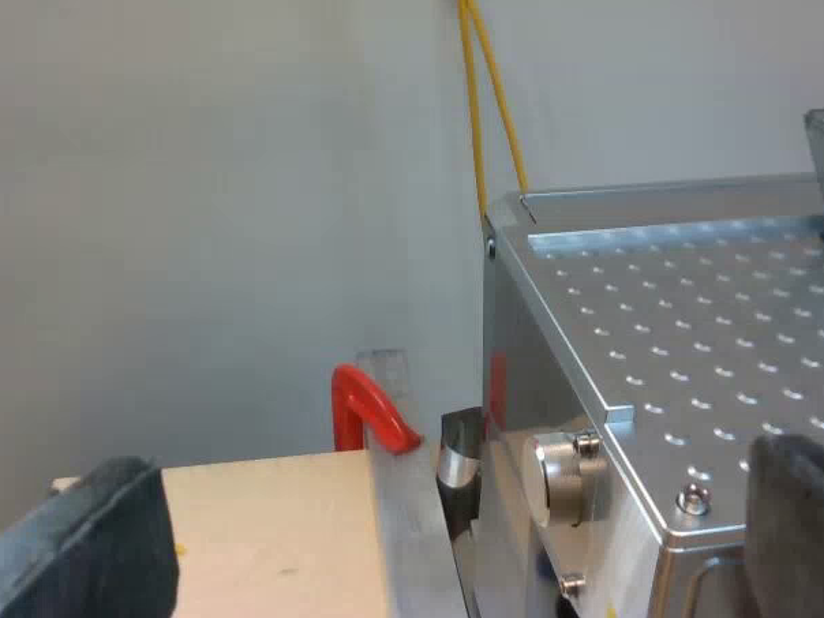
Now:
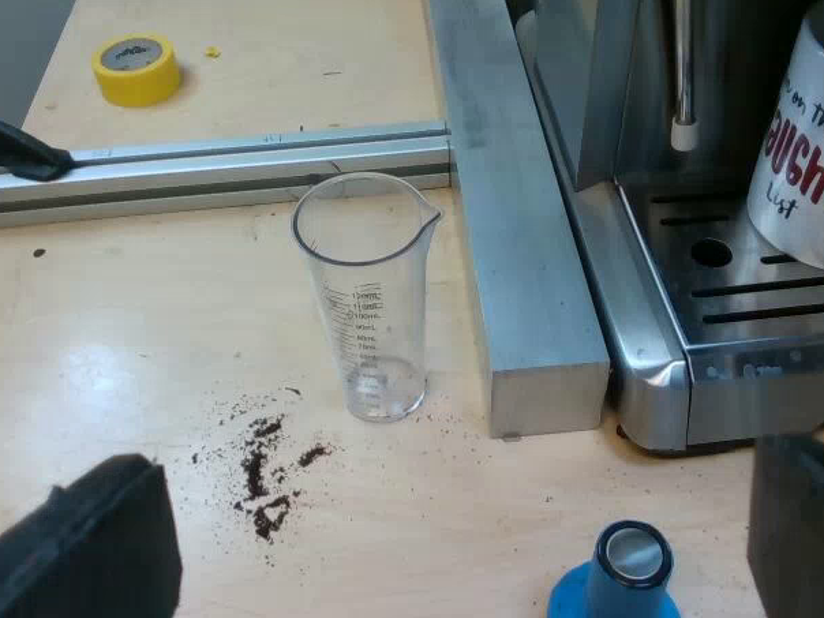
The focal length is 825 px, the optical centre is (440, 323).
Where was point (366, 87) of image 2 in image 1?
[320, 588]
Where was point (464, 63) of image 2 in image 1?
[410, 592]
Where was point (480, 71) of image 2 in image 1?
[425, 603]
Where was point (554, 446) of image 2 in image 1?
out of view
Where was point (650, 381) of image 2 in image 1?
out of view
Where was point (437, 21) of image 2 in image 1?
[385, 539]
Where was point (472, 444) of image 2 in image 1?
out of view
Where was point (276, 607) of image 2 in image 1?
out of view
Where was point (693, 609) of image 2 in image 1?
out of view
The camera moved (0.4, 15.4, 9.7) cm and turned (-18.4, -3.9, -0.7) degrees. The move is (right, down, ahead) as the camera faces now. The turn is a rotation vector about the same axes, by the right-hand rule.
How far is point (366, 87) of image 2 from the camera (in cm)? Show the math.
Same point in image 1: (320, 588)
Lens distortion: small
Corrected for the turn = (320, 588) rotated by (18.4, 3.9, 0.7) degrees = (380, 312)
Shift in y = 312 - 87 = 225 px
Pixels from centre = 312 - 323 = -11 px
Depth = (focal length * move down - pixels from centre * move ahead) / shift = (825 * 15.4 - (-11) * 9.7) / 225 = (12705 - (-106.7)) / 225 = 12811.7 / 225 = 56.9 cm
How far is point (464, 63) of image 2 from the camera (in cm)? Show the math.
Same point in image 1: (410, 592)
Lens distortion: small
Corrected for the turn = (410, 592) rotated by (18.4, 3.9, 0.7) degrees = (465, 318)
Shift in y = 318 - 63 = 255 px
Pixels from centre = 318 - 323 = -5 px
Depth = (focal length * move down - pixels from centre * move ahead) / shift = (825 * 15.4 - (-5) * 9.7) / 255 = (12705 - (-48.5)) / 255 = 12753.5 / 255 = 50.0 cm
